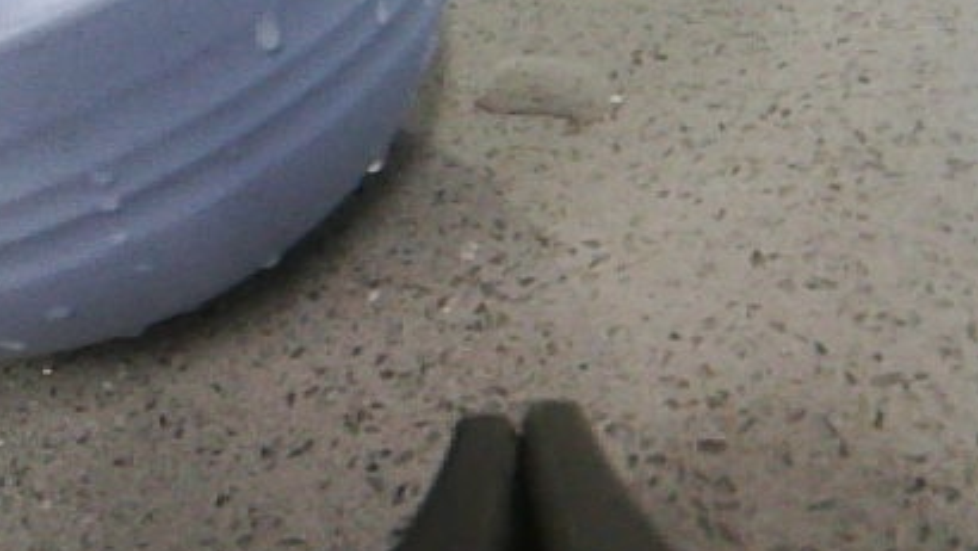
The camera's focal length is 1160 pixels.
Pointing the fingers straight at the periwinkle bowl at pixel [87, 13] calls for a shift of 4.7cm to the left and 4.4cm up.
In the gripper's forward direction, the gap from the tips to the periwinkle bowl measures 2.5cm.
